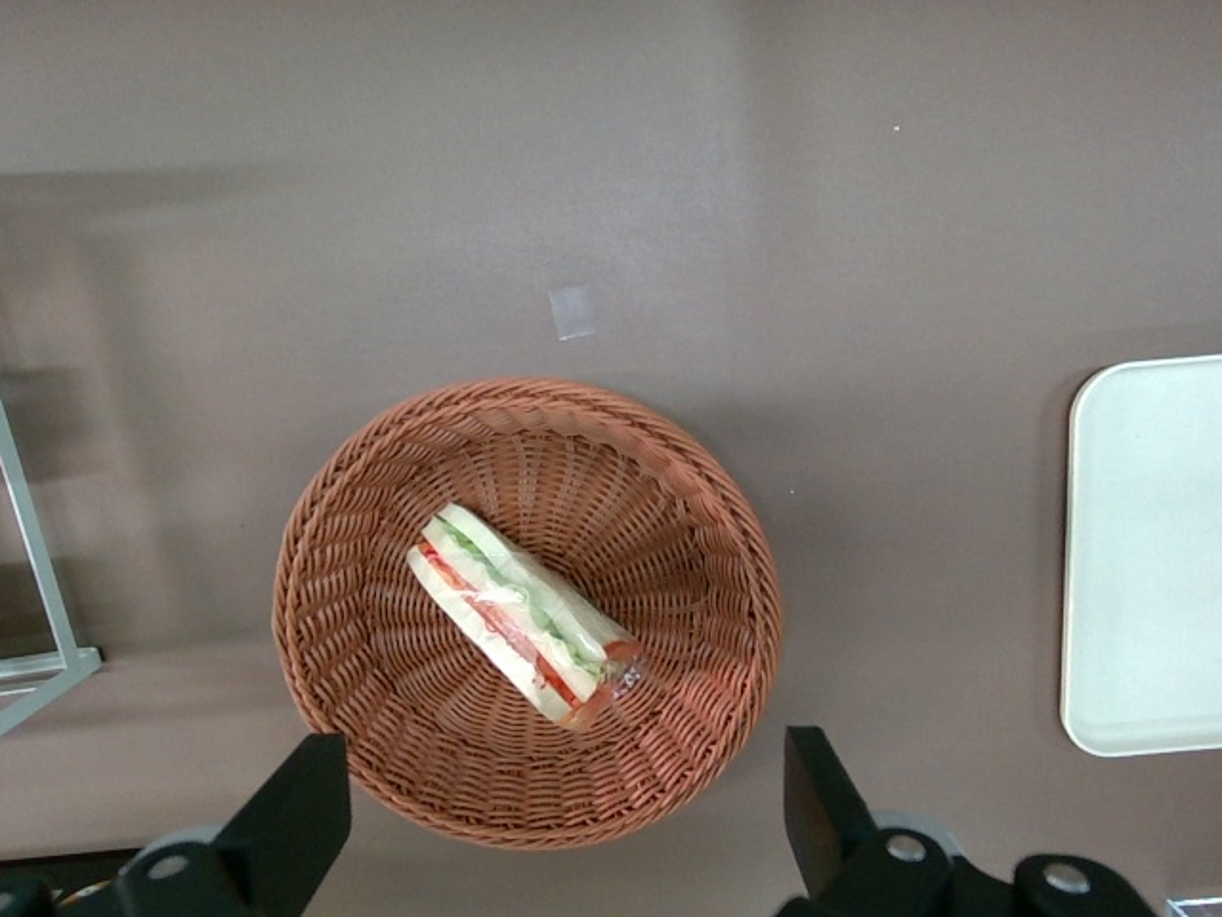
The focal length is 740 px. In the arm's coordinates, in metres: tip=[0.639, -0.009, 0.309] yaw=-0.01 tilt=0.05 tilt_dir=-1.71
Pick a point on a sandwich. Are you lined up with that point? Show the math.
Sandwich: at (522, 612)
Going straight down, the gripper lands at: (596, 453)
Gap right in the picture: about -0.038 m
Gap up in the picture: about -0.068 m
Picture right, in the arm's axes = (cos(yaw), sin(yaw)) = (cos(-0.01), sin(-0.01)) = (1.000, -0.010)
Picture up, in the arm's axes = (-sin(yaw), cos(yaw)) = (0.010, 1.000)
Move = gap right * picture right + gap up * picture up = -0.038 * (1.000, -0.010) + (-0.068) * (0.010, 1.000) = (-0.039, -0.068) m
Target = tip + move = (0.639, -0.009) + (-0.039, -0.068) = (0.600, -0.077) m
Length of the move = sqrt((-0.039)^2 + (-0.068)^2) = 0.078 m
Lined up (within 0.02 m)? 0.078 >= 0.02, so no
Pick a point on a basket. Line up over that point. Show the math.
Basket: at (363, 556)
Going straight down, the gripper lands at: (596, 453)
Gap right in the picture: about -0.147 m
Gap up in the picture: about -0.064 m
Picture right, in the arm's axes = (cos(yaw), sin(yaw)) = (cos(-0.01), sin(-0.01)) = (1.000, -0.010)
Picture up, in the arm's axes = (-sin(yaw), cos(yaw)) = (0.010, 1.000)
Move = gap right * picture right + gap up * picture up = -0.147 * (1.000, -0.010) + (-0.064) * (0.010, 1.000) = (-0.148, -0.063) m
Target = tip + move = (0.639, -0.009) + (-0.148, -0.063) = (0.491, -0.072) m
Length of the move = sqrt((-0.148)^2 + (-0.063)^2) = 0.161 m
Lined up before moving (within 0.02 m)? 0.161 >= 0.02, so no
